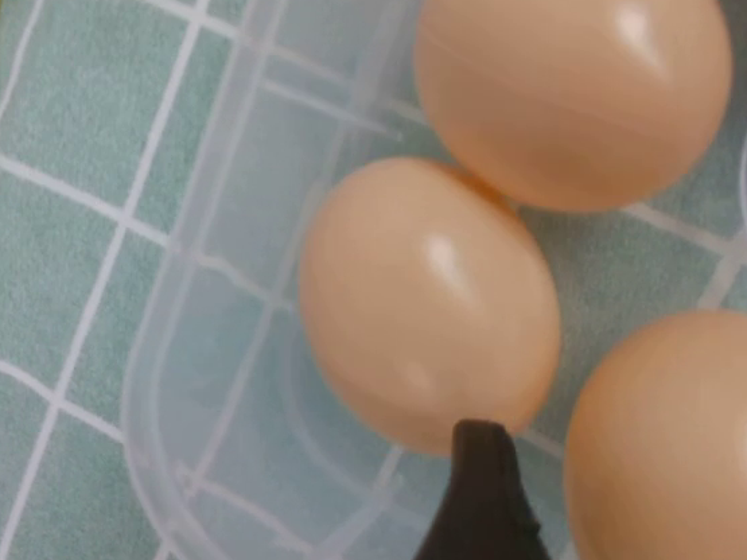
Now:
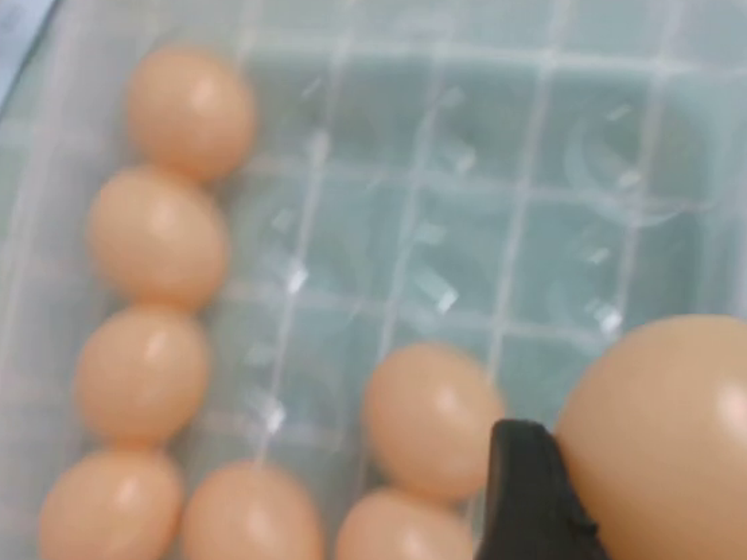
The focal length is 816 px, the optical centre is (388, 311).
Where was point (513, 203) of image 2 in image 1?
out of view
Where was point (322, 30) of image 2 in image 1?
out of view
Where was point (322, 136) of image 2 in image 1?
out of view
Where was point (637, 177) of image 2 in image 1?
out of view
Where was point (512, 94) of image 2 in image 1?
out of view
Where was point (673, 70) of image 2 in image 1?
out of view
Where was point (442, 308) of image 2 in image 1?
out of view
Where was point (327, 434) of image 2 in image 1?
out of view
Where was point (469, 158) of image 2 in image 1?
out of view
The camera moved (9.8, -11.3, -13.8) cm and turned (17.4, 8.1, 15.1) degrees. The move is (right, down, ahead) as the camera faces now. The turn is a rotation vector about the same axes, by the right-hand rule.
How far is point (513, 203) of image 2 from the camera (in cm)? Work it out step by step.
In image 1: out of view, so can't triangulate
Depth ≈ 29.0 cm
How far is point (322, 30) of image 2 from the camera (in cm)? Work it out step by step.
In image 1: out of view, so can't triangulate
Depth ≈ 31.6 cm
